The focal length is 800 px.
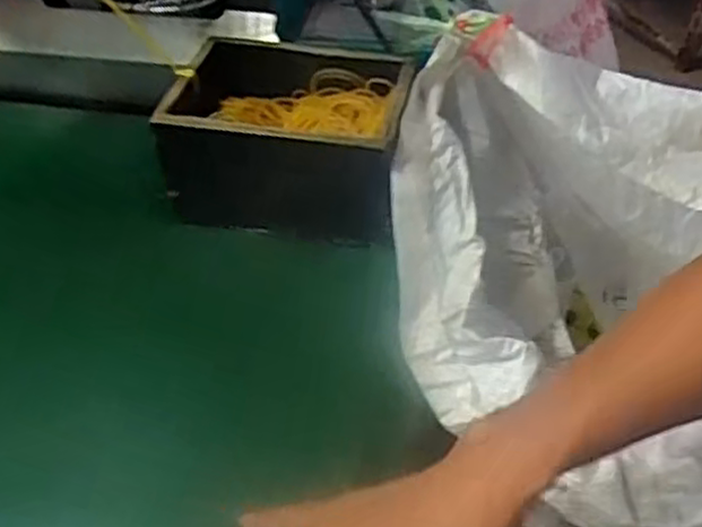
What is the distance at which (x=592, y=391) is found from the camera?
0.376m

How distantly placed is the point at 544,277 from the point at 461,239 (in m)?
0.148

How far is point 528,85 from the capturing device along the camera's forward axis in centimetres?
55.2

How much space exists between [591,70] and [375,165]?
17.6cm

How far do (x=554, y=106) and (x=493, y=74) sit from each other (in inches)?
2.35

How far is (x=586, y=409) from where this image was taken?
1.230 feet

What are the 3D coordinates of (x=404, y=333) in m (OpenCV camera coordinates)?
(0.036, 0.047, 0.537)

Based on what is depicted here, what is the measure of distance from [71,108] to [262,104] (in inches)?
7.64

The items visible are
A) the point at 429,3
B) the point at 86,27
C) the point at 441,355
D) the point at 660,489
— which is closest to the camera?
the point at 660,489

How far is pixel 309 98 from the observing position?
0.630 meters

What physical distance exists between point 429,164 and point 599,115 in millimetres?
128

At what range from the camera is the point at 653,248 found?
61.6cm

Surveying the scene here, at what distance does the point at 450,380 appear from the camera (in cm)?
53.3

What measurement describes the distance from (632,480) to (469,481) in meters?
0.159

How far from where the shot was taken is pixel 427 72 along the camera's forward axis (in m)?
0.555

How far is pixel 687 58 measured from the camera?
1700 mm

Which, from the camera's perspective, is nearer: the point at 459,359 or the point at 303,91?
the point at 459,359

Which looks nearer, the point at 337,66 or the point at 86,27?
the point at 337,66

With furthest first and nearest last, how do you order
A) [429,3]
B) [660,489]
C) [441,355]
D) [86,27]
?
[86,27], [429,3], [441,355], [660,489]

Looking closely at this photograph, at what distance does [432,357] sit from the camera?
1.756 feet

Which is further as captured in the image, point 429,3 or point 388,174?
point 429,3

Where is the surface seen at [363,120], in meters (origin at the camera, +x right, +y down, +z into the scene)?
(0.009, -0.105, 0.586)

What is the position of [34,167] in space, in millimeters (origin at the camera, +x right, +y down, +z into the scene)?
(-262, -79, 668)
